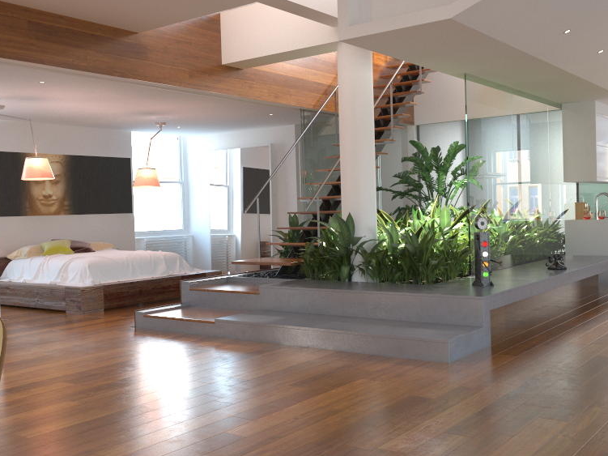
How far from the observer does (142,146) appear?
456 inches

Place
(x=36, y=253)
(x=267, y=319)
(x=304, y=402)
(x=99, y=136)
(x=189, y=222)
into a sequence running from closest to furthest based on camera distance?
(x=304, y=402) → (x=267, y=319) → (x=36, y=253) → (x=99, y=136) → (x=189, y=222)

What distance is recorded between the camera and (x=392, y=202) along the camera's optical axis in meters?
10.6

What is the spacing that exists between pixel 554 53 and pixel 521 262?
8.30 ft

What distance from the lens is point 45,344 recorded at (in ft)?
19.1

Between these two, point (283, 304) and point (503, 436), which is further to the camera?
point (283, 304)

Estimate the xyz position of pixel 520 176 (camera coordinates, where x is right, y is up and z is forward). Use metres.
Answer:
(2.36, 0.56, 7.89)

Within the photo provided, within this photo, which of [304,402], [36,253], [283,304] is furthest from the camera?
[36,253]

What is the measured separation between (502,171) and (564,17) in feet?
7.42

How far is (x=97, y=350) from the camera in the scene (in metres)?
5.52

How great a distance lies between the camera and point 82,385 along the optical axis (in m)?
4.38

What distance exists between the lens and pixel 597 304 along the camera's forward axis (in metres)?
7.33

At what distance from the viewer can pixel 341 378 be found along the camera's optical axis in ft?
14.4

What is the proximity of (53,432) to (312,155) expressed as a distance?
5983 mm

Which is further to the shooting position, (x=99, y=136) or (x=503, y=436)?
(x=99, y=136)

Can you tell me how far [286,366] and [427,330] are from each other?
42.1 inches

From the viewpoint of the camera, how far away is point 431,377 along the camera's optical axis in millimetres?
4364

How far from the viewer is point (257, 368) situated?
15.6 feet

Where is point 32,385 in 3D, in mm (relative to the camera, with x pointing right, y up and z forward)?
(-1678, -977, 4391)

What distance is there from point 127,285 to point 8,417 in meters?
4.37

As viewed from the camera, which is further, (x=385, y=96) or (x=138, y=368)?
(x=385, y=96)

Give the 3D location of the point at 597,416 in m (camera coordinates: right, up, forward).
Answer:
(1.41, -0.91, 3.50)

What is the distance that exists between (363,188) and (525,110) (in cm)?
256
